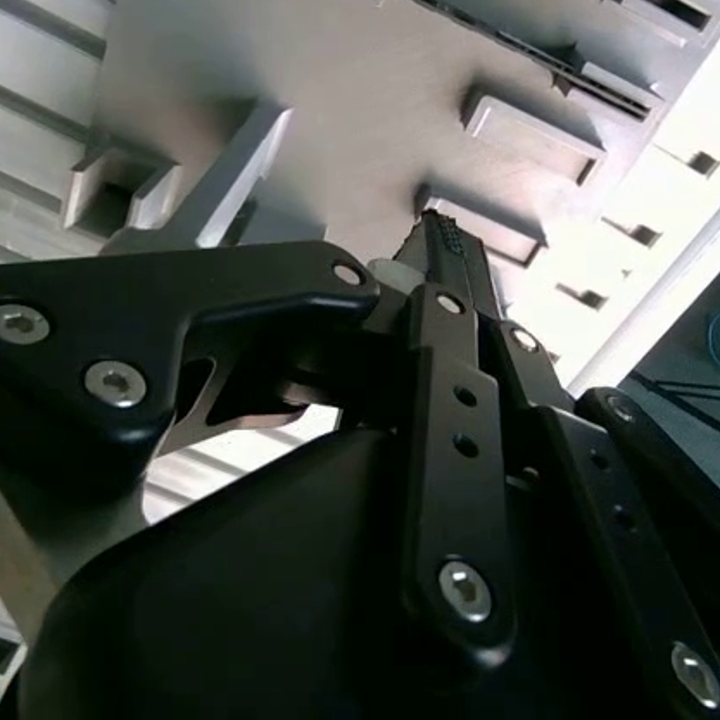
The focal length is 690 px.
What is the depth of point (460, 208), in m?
0.290
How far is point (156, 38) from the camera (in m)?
0.269
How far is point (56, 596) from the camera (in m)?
0.060
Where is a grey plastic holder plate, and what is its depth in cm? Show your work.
Pixel: (230, 19)
Edge pixels: (102, 74), (691, 74)
Apparent size = 691 − 102 = 589 px
True size ≈ 23.6 cm
Depth = focal length × true size ÷ apparent size = 690 × 23.6 ÷ 589 = 27.6 cm
